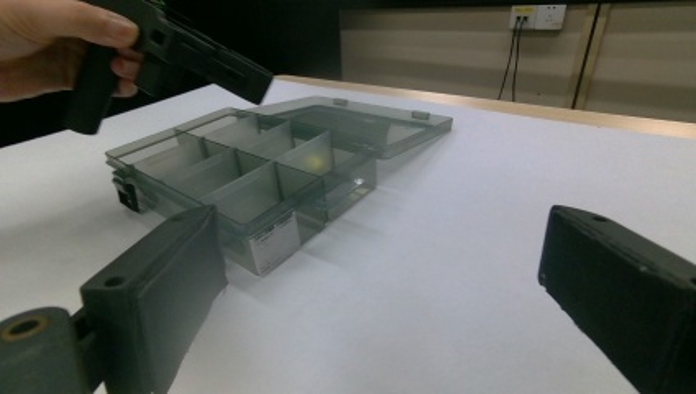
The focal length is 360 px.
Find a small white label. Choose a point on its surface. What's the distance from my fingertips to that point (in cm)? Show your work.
Where the fingertips would meet: at (375, 217), depth ≈ 11.2 cm
Small white label: at (274, 243), depth ≈ 21.4 cm
Ahead = object depth − fingertip depth = 21.4 − 11.2 = 10.2 cm
Right of the fingertips ≈ -5.2 cm
Down from the fingertips ≈ 2.2 cm
Total distance = √(ahead² + right² + down²) = √(10.2² + (-5.2)² + 2.2²) = 11.7 cm
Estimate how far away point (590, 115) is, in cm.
43.4
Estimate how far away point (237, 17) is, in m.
0.972
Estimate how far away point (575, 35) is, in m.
1.218
